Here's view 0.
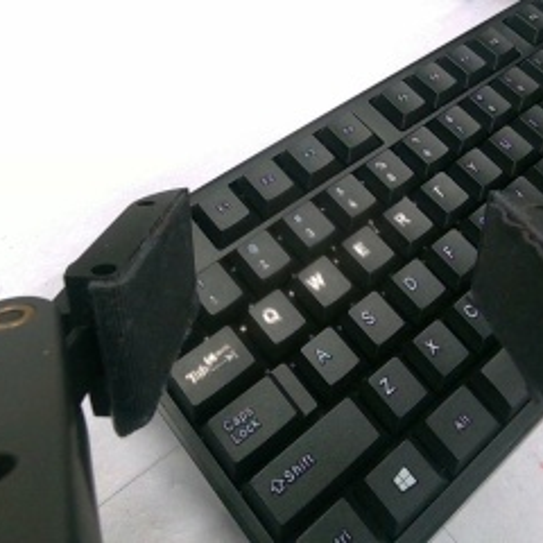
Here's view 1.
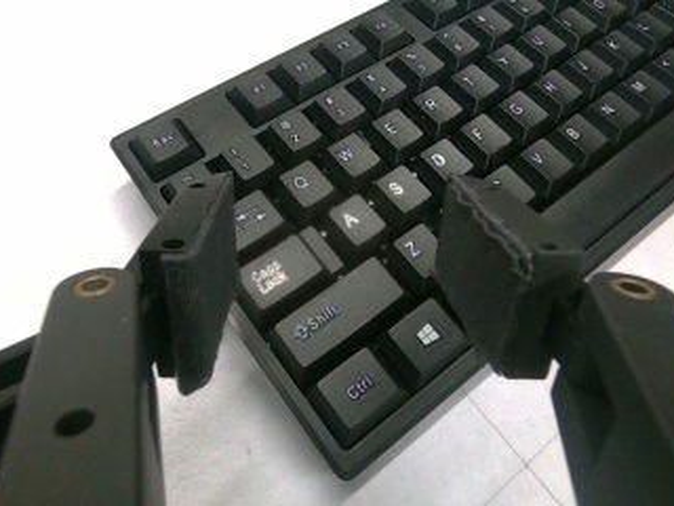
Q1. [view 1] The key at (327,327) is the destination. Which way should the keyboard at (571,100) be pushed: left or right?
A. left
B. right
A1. A.

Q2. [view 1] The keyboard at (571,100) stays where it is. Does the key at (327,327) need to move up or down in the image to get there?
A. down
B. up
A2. B.

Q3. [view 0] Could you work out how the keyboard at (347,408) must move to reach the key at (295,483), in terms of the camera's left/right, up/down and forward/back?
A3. left 0.014 m, down 0.017 m, back 0.009 m

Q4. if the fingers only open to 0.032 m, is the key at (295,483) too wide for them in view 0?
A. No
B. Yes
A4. A.

